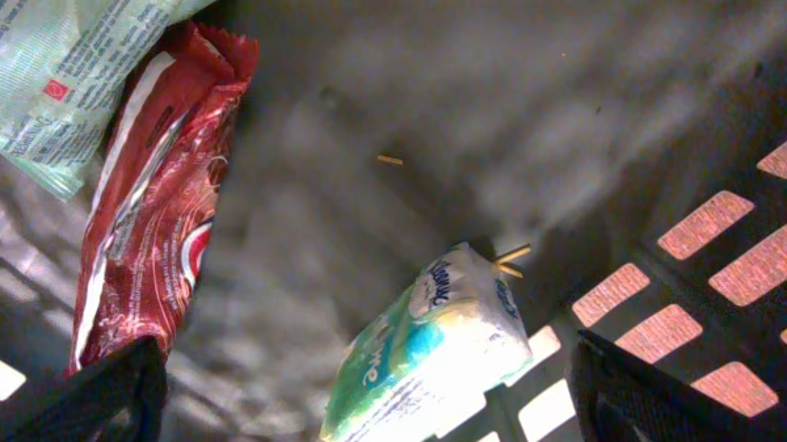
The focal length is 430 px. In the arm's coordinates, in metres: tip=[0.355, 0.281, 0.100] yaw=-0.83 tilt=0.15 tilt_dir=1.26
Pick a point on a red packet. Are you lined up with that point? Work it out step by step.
Red packet: at (144, 232)
Where the gripper would land: (380, 226)
Gap right in the image ~ -0.083 m
Gap up in the image ~ 0.004 m
Image right, in the arm's axes = (cos(yaw), sin(yaw)) = (cos(-0.83), sin(-0.83)) = (0.675, -0.738)
Image up, in the arm's axes = (-sin(yaw), cos(yaw)) = (0.738, 0.675)
Move = gap right * image right + gap up * image up = -0.083 * (0.675, -0.738) + 0.004 * (0.738, 0.675) = (-0.053, 0.064) m
Target = tip + move = (0.355, 0.281) + (-0.053, 0.064) = (0.302, 0.345) m
Length of the move = sqrt((-0.053)**2 + 0.064**2) = 0.083 m
Lined up (within 0.02 m)? 0.083 >= 0.02, so no
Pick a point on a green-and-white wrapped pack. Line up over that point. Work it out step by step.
Green-and-white wrapped pack: at (433, 350)
Where the gripper would land: (380, 226)
Gap right in the image ~ 0.019 m
Gap up in the image ~ -0.020 m
Image right, in the arm's axes = (cos(yaw), sin(yaw)) = (cos(-0.83), sin(-0.83)) = (0.675, -0.738)
Image up, in the arm's axes = (-sin(yaw), cos(yaw)) = (0.738, 0.675)
Move = gap right * image right + gap up * image up = 0.019 * (0.675, -0.738) + (-0.020) * (0.738, 0.675) = (-0.002, -0.028) m
Target = tip + move = (0.355, 0.281) + (-0.002, -0.028) = (0.353, 0.253) m
Length of the move = sqrt((-0.002)**2 + (-0.028)**2) = 0.028 m
Lined up before moving (within 0.02 m)? 0.028 >= 0.02, so no
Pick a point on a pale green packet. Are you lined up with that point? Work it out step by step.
Pale green packet: at (54, 60)
Where the gripper would land: (380, 226)
Gap right in the image ~ -0.091 m
Gap up in the image ~ 0.062 m
Image right, in the arm's axes = (cos(yaw), sin(yaw)) = (cos(-0.83), sin(-0.83)) = (0.675, -0.738)
Image up, in the arm's axes = (-sin(yaw), cos(yaw)) = (0.738, 0.675)
Move = gap right * image right + gap up * image up = -0.091 * (0.675, -0.738) + 0.062 * (0.738, 0.675) = (-0.016, 0.109) m
Target = tip + move = (0.355, 0.281) + (-0.016, 0.109) = (0.339, 0.390) m
Length of the move = sqrt((-0.016)**2 + 0.109**2) = 0.110 m
Lined up (within 0.02 m)? 0.110 >= 0.02, so no
